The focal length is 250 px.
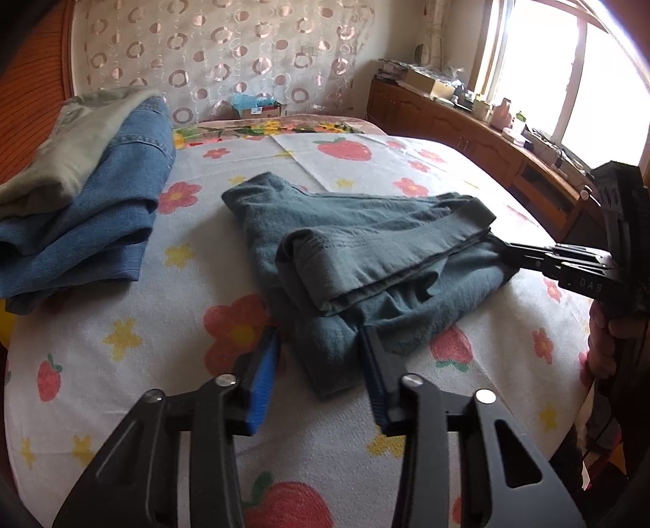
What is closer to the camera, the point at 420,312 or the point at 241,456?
the point at 241,456

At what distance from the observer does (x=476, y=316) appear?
0.518ft

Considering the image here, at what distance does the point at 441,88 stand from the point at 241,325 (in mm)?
2053

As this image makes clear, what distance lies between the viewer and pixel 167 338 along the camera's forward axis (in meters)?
0.12

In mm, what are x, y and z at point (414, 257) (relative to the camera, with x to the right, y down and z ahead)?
(58, -10, 146)

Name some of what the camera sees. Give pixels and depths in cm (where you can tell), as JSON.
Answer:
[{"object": "flowered bed cover", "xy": [497, 359], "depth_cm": 13.6}, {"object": "small box", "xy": [260, 111], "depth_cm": 150.5}, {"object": "wooden cabinet", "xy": [479, 134], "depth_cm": 110.6}, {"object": "khaki garment", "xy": [78, 146]}]

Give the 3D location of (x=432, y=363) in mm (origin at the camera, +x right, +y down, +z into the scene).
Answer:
(68, 53, 133)

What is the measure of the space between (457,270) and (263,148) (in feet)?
0.89

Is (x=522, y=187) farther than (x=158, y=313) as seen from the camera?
Yes

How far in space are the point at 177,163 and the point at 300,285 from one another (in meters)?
0.26

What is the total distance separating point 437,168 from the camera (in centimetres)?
32.0

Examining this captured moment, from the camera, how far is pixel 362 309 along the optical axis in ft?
0.40

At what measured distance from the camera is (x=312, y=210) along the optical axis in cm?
18.2

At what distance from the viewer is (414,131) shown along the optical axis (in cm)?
157.8

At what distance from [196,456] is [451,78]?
91.15 inches

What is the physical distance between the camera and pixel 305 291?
0.12 metres

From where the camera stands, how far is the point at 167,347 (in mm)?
122

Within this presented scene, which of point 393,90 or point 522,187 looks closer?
point 522,187
